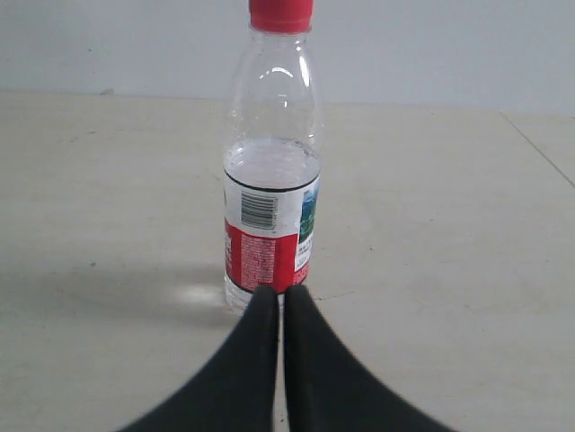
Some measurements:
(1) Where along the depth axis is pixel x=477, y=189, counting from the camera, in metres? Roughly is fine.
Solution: Around 0.51 metres
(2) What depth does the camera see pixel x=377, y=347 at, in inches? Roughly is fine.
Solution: Around 13 inches
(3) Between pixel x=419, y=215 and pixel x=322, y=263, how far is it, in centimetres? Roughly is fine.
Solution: Around 13 centimetres
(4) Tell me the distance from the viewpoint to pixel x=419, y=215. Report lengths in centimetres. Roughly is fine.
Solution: Around 47 centimetres
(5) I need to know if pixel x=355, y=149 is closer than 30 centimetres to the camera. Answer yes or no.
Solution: No
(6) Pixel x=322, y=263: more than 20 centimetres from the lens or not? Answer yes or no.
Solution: Yes
